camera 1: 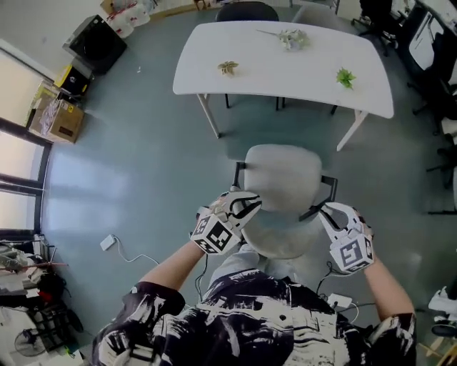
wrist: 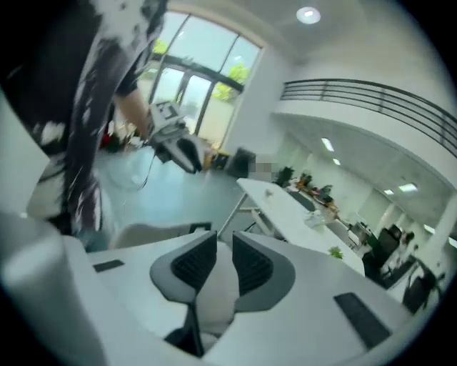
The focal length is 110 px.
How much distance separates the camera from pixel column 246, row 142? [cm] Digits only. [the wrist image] 388
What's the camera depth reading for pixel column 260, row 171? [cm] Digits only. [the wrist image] 362
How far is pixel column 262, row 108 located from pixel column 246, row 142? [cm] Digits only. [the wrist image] 138
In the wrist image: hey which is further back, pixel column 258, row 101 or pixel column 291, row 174 pixel column 291, row 174
